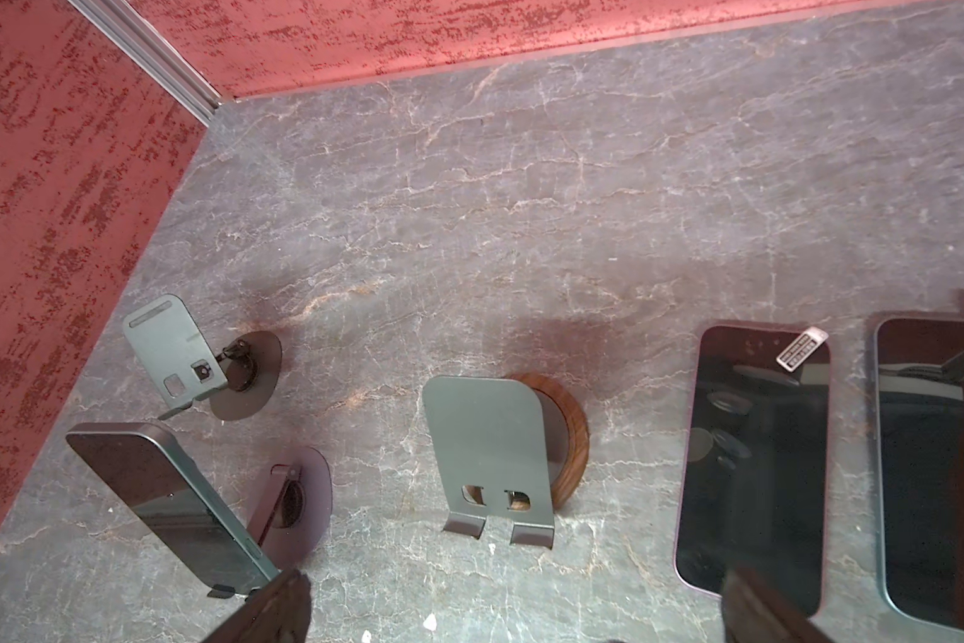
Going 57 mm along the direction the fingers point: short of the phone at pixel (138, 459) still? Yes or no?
yes
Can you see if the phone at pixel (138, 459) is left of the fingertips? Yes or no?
yes
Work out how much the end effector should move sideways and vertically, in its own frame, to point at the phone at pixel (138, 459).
left 195 mm, down 63 mm
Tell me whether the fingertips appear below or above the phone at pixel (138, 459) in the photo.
below
